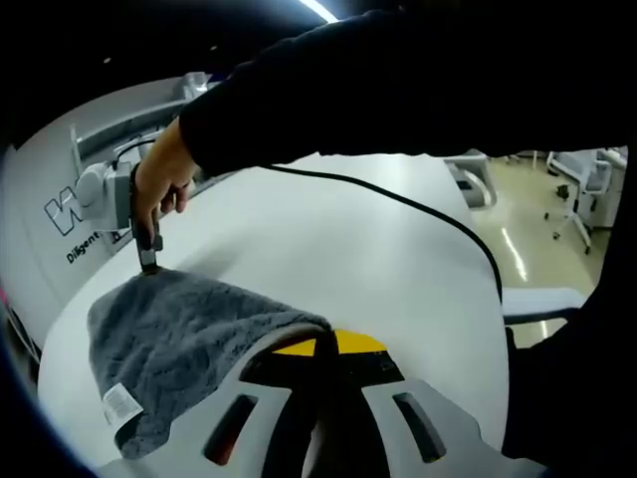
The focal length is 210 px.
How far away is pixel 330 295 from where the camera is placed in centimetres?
16.2

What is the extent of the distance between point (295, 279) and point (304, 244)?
60 mm

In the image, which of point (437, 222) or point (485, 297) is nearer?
point (485, 297)

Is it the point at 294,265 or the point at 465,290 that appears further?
the point at 294,265

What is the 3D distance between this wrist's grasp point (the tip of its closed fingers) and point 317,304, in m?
0.033

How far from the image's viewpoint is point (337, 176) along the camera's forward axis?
0.456 metres

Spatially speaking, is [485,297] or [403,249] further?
[403,249]

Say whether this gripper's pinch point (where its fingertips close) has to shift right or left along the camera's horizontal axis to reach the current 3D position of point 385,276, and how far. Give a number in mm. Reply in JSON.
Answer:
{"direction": "right", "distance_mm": 53}

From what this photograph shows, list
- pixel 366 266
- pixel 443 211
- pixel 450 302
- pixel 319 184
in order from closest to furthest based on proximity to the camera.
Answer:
pixel 450 302 < pixel 366 266 < pixel 443 211 < pixel 319 184

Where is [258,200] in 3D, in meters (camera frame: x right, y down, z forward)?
(-0.151, -0.089, 0.476)

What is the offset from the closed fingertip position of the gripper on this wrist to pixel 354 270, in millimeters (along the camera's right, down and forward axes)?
(30, -23, 55)

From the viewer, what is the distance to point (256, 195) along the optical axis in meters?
0.529

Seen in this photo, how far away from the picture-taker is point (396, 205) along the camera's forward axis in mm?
264

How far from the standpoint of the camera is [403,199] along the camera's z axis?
0.896ft

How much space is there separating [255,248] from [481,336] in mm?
260

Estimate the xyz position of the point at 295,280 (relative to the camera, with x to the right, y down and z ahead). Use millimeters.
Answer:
(-25, 38, 190)

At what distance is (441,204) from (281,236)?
0.699ft

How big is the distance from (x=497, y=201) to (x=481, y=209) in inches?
4.01

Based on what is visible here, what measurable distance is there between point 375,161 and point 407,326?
0.475 meters

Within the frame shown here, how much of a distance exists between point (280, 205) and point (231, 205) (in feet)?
0.699

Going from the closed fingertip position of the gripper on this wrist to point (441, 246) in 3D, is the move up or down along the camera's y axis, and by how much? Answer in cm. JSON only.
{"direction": "up", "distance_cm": 4.3}

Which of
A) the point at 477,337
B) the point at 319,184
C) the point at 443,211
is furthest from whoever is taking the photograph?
the point at 319,184

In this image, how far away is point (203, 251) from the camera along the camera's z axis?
0.313 metres

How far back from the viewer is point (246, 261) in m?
0.245

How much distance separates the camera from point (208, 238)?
1.175 feet

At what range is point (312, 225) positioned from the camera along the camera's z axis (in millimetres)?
280

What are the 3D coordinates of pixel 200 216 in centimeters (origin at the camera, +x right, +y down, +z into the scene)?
(-35.8, -6.4, 54.6)
